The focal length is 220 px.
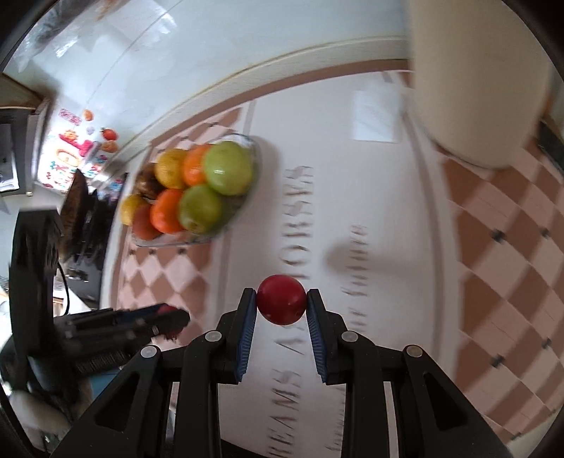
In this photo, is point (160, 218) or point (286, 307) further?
point (160, 218)

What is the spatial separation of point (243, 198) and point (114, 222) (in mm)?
441

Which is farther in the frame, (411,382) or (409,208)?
(409,208)

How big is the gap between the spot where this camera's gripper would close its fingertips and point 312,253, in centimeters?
8.9

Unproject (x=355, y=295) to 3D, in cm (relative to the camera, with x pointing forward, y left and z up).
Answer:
(18.2, -6.6, -4.9)

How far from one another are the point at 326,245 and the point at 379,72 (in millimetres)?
285

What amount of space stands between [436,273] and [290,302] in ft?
0.457

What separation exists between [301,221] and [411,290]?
0.128 m

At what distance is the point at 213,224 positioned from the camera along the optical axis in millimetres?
234

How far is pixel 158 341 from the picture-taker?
26.7 centimetres

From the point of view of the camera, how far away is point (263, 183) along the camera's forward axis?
0.259 metres

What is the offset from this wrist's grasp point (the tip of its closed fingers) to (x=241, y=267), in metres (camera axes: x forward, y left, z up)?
(0.111, 0.045, 0.006)

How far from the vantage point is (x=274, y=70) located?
29.6 centimetres

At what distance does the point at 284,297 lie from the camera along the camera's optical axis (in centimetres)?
11.1

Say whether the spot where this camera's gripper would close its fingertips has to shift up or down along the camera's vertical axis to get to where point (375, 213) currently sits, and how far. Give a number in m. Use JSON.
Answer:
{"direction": "up", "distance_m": 0.061}

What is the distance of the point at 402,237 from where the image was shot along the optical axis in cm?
17.7

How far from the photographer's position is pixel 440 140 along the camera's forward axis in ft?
0.551

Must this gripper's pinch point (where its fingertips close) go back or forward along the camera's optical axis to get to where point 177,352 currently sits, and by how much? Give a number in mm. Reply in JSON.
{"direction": "back", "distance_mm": 61}

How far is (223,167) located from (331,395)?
0.245 metres

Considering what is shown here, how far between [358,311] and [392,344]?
4.5 cm

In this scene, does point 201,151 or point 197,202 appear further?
point 201,151

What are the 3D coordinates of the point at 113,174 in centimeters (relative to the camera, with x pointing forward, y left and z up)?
(58.6, 59.9, 23.5)

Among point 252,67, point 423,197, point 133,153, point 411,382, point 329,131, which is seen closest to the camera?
point 411,382

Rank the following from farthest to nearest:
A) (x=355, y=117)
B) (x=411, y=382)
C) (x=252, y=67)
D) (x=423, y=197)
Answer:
(x=252, y=67) > (x=355, y=117) > (x=423, y=197) > (x=411, y=382)

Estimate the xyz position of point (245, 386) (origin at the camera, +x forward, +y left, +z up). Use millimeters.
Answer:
(198, 39, -160)

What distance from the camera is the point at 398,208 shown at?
0.607ft

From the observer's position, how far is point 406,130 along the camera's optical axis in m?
0.198
